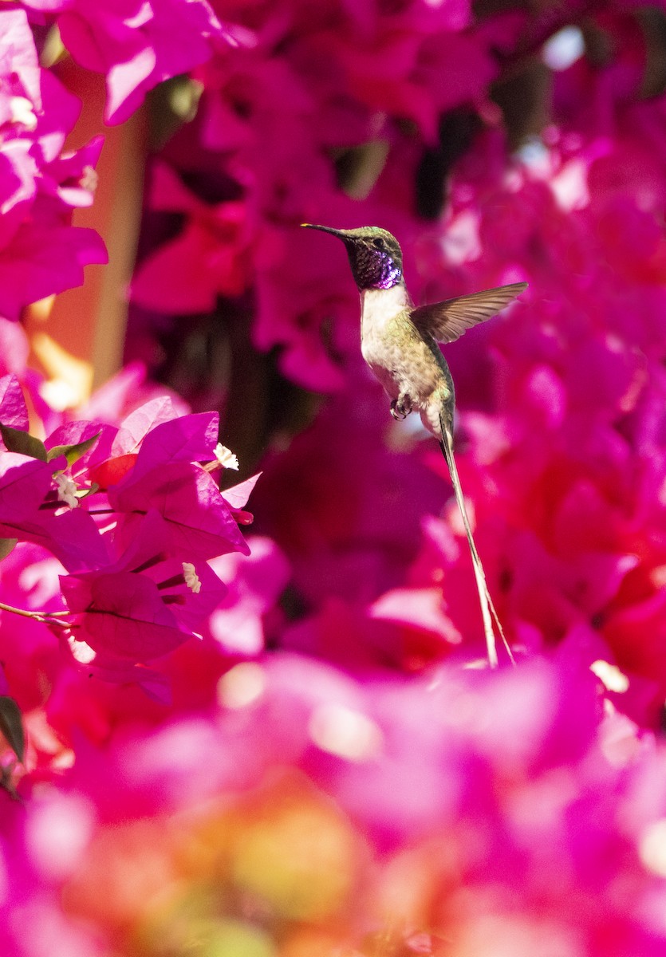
Going by actual dimensions, which is the bigger object here, the pink bougainvillea flower at (140,599) or the hummingbird?
Setting the pink bougainvillea flower at (140,599) against the hummingbird, the bigger one is the hummingbird.
Say the depth of the hummingbird.
The distance between the camera and the hummingbird comes out to 17 inches.
Work out how far the pink bougainvillea flower at (140,599) is from the hummingbird at (417,357).
The segment joining the pink bougainvillea flower at (140,599) and the hummingbird at (417,357) has a length of 5 inches.
